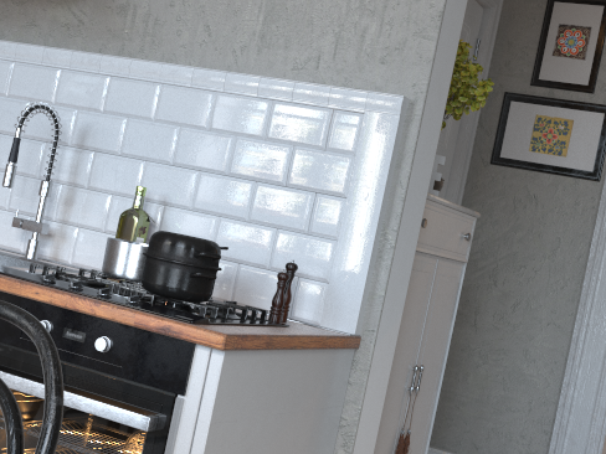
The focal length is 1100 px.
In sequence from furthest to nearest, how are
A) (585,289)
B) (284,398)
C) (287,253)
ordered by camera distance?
(585,289) > (287,253) > (284,398)

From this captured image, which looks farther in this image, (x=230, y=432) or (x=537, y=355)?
(x=537, y=355)

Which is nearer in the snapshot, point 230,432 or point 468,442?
point 230,432

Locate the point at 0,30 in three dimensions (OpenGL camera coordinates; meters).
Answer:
(-1.00, 0.65, -3.63)

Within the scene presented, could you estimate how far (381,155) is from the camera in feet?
9.79

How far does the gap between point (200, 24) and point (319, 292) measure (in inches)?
36.0

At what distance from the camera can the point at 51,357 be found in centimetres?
144

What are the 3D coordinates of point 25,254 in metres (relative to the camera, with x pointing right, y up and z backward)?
(-0.84, -0.08, -3.32)

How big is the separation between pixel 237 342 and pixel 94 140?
1.25 meters

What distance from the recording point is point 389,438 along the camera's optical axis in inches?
133

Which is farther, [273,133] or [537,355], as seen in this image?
[537,355]

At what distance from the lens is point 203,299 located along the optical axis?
2541mm

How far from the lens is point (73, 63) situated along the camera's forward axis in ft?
11.3

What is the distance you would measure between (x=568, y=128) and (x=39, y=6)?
237 cm

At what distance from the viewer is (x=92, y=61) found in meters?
3.41

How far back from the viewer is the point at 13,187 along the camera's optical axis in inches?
138

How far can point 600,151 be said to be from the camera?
473 centimetres

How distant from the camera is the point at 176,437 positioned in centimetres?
236

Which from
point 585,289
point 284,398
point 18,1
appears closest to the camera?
point 284,398

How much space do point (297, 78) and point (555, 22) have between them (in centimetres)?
210

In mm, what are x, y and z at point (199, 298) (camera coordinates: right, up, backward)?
(-239, -164, -2526)

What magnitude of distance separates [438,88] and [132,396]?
1.26 meters

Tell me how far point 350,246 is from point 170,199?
0.59 metres
